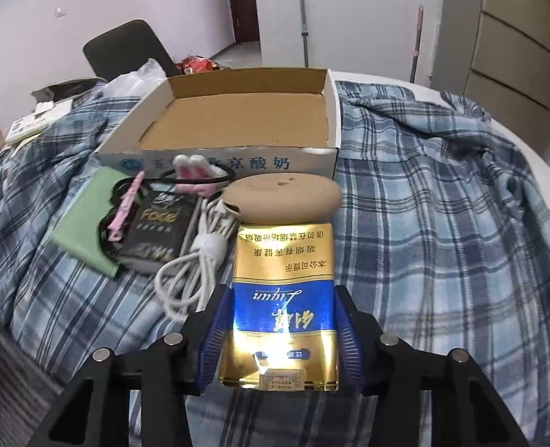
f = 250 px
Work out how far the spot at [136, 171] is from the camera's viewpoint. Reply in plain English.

Depth: 22.2cm.

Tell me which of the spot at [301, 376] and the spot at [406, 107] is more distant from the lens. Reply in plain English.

That would be the spot at [406, 107].

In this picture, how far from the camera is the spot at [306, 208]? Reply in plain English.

About 13.7cm.

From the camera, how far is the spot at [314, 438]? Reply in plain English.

About 9.7cm.

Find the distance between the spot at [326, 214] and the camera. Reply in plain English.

14.2cm, roughly.

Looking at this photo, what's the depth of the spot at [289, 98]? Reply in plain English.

30.4cm, roughly.

